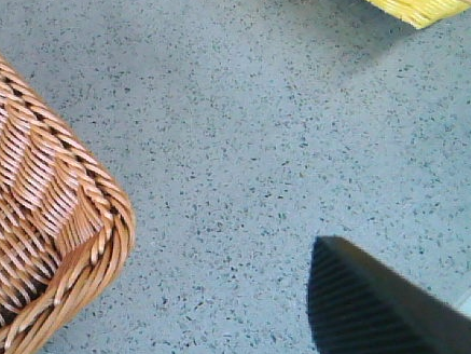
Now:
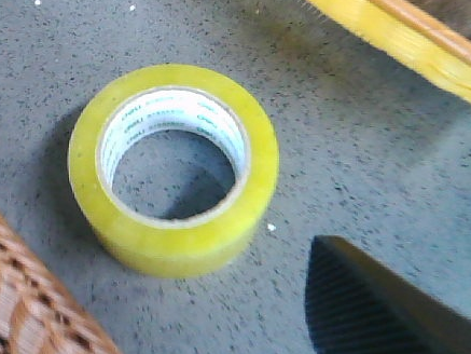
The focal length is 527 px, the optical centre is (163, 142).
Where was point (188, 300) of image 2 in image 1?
[149, 160]
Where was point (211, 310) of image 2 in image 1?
[168, 169]
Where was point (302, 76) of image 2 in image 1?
[269, 3]
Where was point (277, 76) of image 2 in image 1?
[248, 2]
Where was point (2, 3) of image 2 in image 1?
out of view
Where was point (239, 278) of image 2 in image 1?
[195, 148]
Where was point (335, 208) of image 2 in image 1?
[284, 102]
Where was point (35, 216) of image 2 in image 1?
hidden
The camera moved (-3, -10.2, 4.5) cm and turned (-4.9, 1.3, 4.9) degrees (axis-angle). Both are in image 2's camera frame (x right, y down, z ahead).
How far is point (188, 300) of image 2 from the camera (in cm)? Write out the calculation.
Same point in image 1: (149, 160)
Lens distortion: small
With the camera's turn undone = (149, 160) rotated by (4.9, -1.3, -4.9) degrees = (137, 117)
Parallax in y = 117 - 300 = -183 px
Pixels from centre = 117 - 142 = -25 px
Depth = (focal length * move down - pixels from centre * move ahead) / parallax = (527 * (-10.2) - (-25) * 4.5) / (-183) = (-5375.4 - (-112.5)) / (-183) = -5262.9 / (-183) = 28.8 cm
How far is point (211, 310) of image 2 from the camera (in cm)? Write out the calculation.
Same point in image 1: (168, 169)
Lens distortion: small
With the camera's turn undone = (168, 169) rotated by (4.9, -1.3, -4.9) degrees = (156, 124)
Parallax in y = 124 - 310 = -186 px
Pixels from centre = 124 - 142 = -18 px
Depth = (focal length * move down - pixels from centre * move ahead) / parallax = (527 * (-10.2) - (-18) * 4.5) / (-186) = (-5375.4 - (-81)) / (-186) = -5294.4 / (-186) = 28.5 cm
